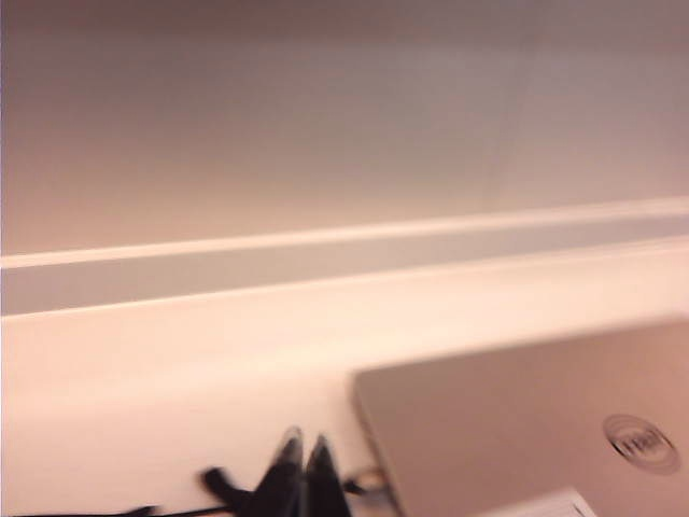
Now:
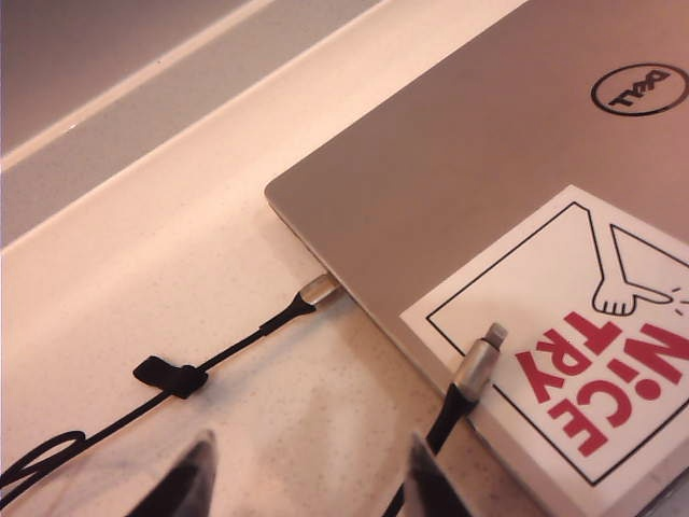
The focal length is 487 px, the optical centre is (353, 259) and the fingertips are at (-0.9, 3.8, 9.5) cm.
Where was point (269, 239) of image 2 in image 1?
[335, 411]
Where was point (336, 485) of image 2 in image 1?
out of view
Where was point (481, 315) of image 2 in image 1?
out of view
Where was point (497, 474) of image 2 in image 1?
out of view
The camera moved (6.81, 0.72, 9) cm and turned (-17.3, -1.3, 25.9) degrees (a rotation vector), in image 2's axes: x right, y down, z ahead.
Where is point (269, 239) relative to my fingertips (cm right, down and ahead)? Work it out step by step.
In image 1: (335, 411)
Lens distortion: small
Corrected for the turn = (335, 411) rotated by (17.3, 1.3, -25.9) degrees = (380, 255)
Disparity in x = 380 − 269 = 111 px
Pixels from centre = 380 − 353 = 27 px
Depth = (focal length × move right − pixels from centre × move ahead) / disparity = (487 × 6.81 − 27 × 9) / 111 = (3316.47 − 243) / 111 = 3073.47 / 111 = 27.7 cm
Right of the camera = (x − centre x) × depth / focal length = (269 − 353) × 27.7 / 487 = -4.8 cm
Down from the camera = (y − centre y) × depth / focal length = (239 − 259) × 27.7 / 487 = -1.1 cm
From the fingertips = (right, down, depth) − fingertips = (-4.8, -1.1, 27.7) − (-0.9, 3.8, 9.5) = (-3.9, -4.9, 18.2) cm
Between the fingers? no
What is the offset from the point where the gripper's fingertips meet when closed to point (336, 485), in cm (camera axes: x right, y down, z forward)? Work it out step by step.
In image 1: out of view, so can't triangulate
Estimated depth ≈ 17.9 cm
Right of the camera = (x − centre x) × depth / focal length = (336 − 353) × 17.9 / 487 = -0.6 cm
Down from the camera = (y − centre y) × depth / focal length = (485 − 259) × 17.9 / 487 = 8.3 cm
From the fingertips = (right, down, depth) − fingertips = (-0.6, 8.3, 17.9) − (-0.9, 3.8, 9.5) = (0.3, 4.5, 8.4) cm
Between the fingers? no
